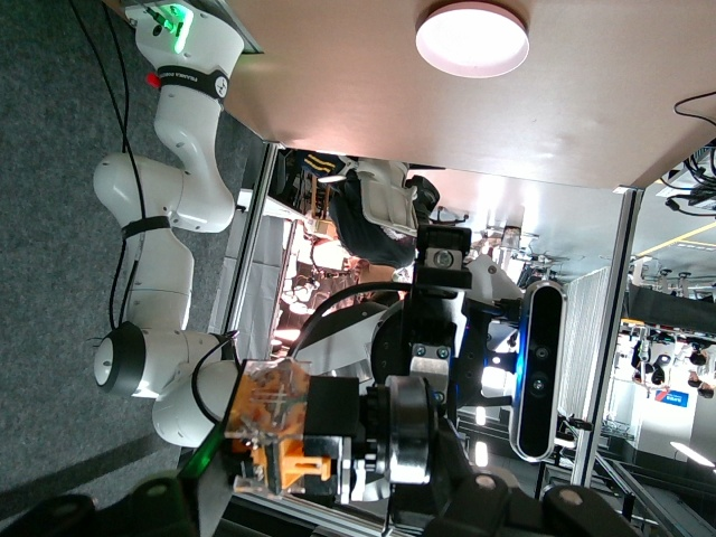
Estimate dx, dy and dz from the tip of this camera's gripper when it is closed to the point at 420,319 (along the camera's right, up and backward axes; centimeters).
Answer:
(4.8, 3.3, -11.5)

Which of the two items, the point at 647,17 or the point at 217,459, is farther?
the point at 647,17

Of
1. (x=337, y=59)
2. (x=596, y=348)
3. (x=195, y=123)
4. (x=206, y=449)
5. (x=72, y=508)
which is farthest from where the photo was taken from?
(x=596, y=348)

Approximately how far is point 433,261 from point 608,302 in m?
1.180

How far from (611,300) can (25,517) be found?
1394mm

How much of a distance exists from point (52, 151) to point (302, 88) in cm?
53.5

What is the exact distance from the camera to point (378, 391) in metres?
0.147

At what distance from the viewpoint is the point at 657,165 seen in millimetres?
1079

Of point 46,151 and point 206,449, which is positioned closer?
point 206,449

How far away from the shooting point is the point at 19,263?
0.803 m

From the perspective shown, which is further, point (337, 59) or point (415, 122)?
point (415, 122)

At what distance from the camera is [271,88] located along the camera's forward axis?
1052mm

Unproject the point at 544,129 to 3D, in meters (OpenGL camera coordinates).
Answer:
(0.425, 0.336, -1.004)

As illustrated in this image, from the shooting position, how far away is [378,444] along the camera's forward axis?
13.6 cm

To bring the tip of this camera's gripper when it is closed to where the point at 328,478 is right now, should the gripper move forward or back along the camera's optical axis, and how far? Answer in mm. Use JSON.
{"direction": "back", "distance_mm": 29}

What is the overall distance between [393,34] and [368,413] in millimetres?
768

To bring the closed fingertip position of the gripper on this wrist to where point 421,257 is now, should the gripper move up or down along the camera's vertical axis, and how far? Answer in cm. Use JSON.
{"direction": "up", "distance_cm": 7.3}

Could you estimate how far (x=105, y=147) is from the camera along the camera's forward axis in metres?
0.932

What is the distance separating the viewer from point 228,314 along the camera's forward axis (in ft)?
4.873

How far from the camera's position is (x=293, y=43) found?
2.739 ft

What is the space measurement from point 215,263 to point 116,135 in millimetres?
599

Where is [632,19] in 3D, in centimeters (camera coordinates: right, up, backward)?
(38.9, 36.4, -61.7)

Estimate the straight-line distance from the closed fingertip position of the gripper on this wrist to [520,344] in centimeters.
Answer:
15.5

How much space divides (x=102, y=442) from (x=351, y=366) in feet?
3.507

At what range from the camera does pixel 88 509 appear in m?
0.103

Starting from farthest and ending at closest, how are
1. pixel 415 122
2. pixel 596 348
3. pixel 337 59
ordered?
1. pixel 596 348
2. pixel 415 122
3. pixel 337 59

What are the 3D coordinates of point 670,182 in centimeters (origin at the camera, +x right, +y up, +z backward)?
(85.3, 25.0, -118.6)
